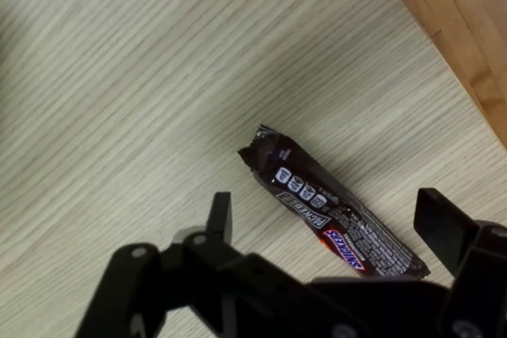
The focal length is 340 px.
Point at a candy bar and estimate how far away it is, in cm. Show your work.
Position in the image: (331, 207)
Opposite edges: (314, 232), (351, 192)
Size in the image = √((351 - 314)² + (232 - 192)²) = 54 px
Physical size ≈ 3.4 cm
Distance = focal length · physical size / size in the image = 340 · 3.4 / 54 = 21.4 cm
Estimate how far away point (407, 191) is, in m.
0.222
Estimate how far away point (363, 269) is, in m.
0.213
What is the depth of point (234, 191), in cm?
22.2
